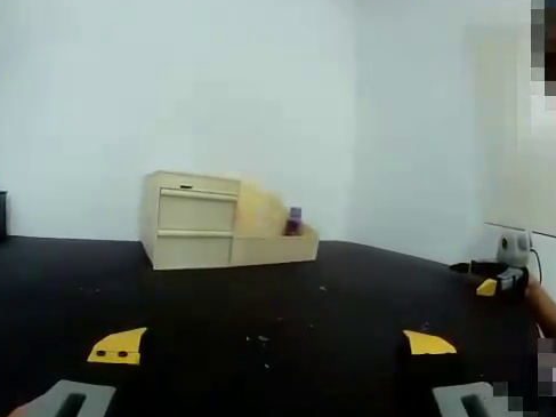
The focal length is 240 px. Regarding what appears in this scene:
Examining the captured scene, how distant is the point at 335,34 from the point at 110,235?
106.7cm

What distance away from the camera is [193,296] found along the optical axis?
9.99 inches

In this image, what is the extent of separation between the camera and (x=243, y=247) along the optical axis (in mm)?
411

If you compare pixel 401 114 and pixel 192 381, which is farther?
pixel 401 114

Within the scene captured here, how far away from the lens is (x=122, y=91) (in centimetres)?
41.2

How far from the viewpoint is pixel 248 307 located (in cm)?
24.7

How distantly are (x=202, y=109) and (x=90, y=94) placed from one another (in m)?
0.28

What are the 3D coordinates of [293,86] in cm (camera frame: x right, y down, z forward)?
(5.3, -39.3, 70.8)

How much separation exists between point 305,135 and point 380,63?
0.49 metres

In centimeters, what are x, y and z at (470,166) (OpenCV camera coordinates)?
(58.9, -14.2, 55.7)

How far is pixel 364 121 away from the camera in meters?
0.87

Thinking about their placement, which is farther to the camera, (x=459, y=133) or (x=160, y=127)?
(x=459, y=133)

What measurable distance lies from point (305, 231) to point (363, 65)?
800 millimetres

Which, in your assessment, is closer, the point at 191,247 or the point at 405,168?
the point at 191,247

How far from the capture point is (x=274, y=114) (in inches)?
26.64

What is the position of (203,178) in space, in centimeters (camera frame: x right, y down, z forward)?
(-11.3, -4.6, 35.6)

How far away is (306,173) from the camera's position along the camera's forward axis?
775mm

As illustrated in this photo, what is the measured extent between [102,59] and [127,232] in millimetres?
415

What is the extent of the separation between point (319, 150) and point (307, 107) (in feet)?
0.49

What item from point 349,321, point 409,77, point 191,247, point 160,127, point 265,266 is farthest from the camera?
point 409,77

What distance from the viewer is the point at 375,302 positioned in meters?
0.30

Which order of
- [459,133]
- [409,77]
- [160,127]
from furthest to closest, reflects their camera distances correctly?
[409,77]
[459,133]
[160,127]

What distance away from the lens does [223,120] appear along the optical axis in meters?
0.58
